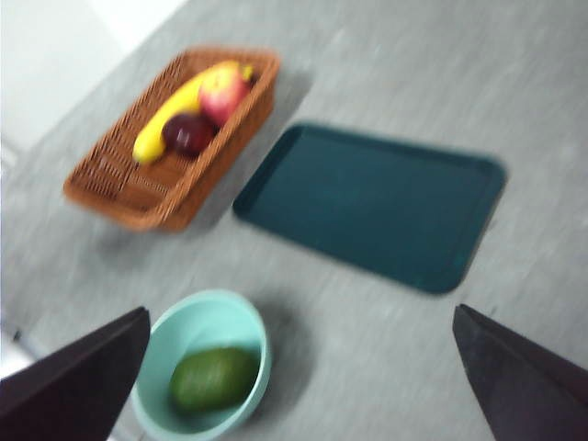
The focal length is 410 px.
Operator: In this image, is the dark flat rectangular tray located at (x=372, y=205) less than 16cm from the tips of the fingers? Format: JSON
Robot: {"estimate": false}
